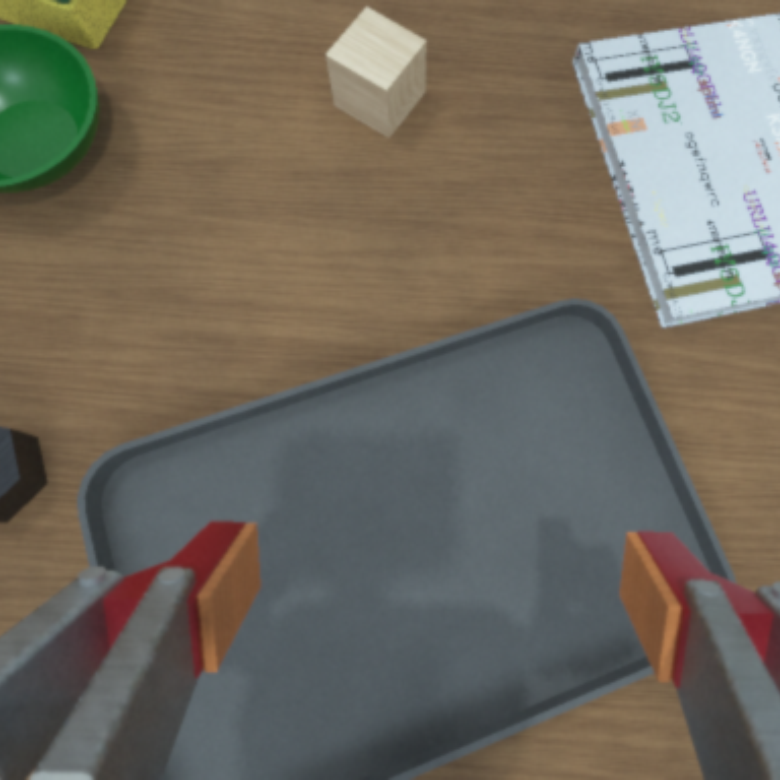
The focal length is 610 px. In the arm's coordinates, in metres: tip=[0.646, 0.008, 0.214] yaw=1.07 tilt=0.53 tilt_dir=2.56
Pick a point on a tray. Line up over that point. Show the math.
Tray: at (413, 547)
Going straight down, the gripper lands at: (428, 553)
Offset right in the picture ≈ -0.007 m
Offset up in the picture ≈ 0.002 m
Picture right, in the arm's axes = (cos(yaw), sin(yaw)) = (cos(1.07), sin(1.07)) = (0.480, 0.877)
Picture up, in the arm's axes = (-sin(yaw), cos(yaw)) = (-0.877, 0.480)
Move = offset right * picture right + offset up * picture up = -0.007 * (0.480, 0.877) + 0.002 * (-0.877, 0.480) = (-0.005, -0.005) m
Target = tip + move = (0.646, 0.008) + (-0.005, -0.005) = (0.641, 0.003) m
Distance to move = sqrt((-0.005)^2 + (-0.005)^2) = 0.007 m
Already lined up (within 0.02 m)? 0.007 < 0.02, so yes
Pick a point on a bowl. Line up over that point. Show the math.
Bowl: at (11, 108)
Going straight down, the gripper lands at: (428, 553)
Offset right in the picture ≈ -0.219 m
Offset up in the picture ≈ 0.214 m
Picture right, in the arm's axes = (cos(yaw), sin(yaw)) = (cos(1.07), sin(1.07)) = (0.480, 0.877)
Picture up, in the arm's axes = (-sin(yaw), cos(yaw)) = (-0.877, 0.480)
Move = offset right * picture right + offset up * picture up = -0.219 * (0.480, 0.877) + 0.214 * (-0.877, 0.480) = (-0.293, -0.089) m
Target = tip + move = (0.646, 0.008) + (-0.293, -0.089) = (0.353, -0.081) m
Distance to move = sqrt((-0.293)^2 + (-0.089)^2) = 0.306 m
Already lined up (within 0.02 m)? 0.306 >= 0.02, so no
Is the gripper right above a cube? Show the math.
Cube: at (376, 72)
Going straight down, the gripper lands at: (428, 553)
Offset right in the picture ≈ -0.032 m
Offset up in the picture ≈ 0.223 m
Picture right, in the arm's axes = (cos(yaw), sin(yaw)) = (cos(1.07), sin(1.07)) = (0.480, 0.877)
Picture up, in the arm's axes = (-sin(yaw), cos(yaw)) = (-0.877, 0.480)
Move = offset right * picture right + offset up * picture up = -0.032 * (0.480, 0.877) + 0.223 * (-0.877, 0.480) = (-0.211, 0.079) m
Target = tip + move = (0.646, 0.008) + (-0.211, 0.079) = (0.435, 0.087) m
Distance to move = sqrt((-0.211)^2 + 0.079^2) = 0.225 m
Lined up (within 0.02 m)? 0.225 >= 0.02, so no
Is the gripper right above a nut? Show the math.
Nut: at (9, 482)
Going straight down, the gripper lands at: (428, 553)
Offset right in the picture ≈ -0.172 m
Offset up in the picture ≈ 0.024 m
Picture right, in the arm's axes = (cos(yaw), sin(yaw)) = (cos(1.07), sin(1.07)) = (0.480, 0.877)
Picture up, in the arm's axes = (-sin(yaw), cos(yaw)) = (-0.877, 0.480)
Move = offset right * picture right + offset up * picture up = -0.172 * (0.480, 0.877) + 0.024 * (-0.877, 0.480) = (-0.104, -0.139) m
Target = tip + move = (0.646, 0.008) + (-0.104, -0.139) = (0.542, -0.131) m
Distance to move = sqrt((-0.104)^2 + (-0.139)^2) = 0.174 m
Lined up (within 0.02 m)? 0.174 >= 0.02, so no
